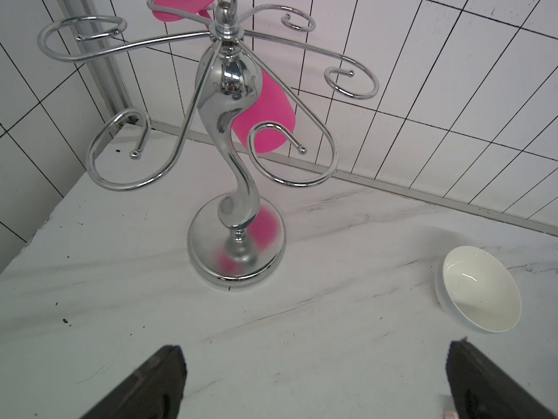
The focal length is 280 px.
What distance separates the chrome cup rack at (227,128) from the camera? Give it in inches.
10.3
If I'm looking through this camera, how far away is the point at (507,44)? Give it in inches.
12.9
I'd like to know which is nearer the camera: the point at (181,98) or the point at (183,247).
point at (183,247)
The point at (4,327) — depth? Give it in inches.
14.3
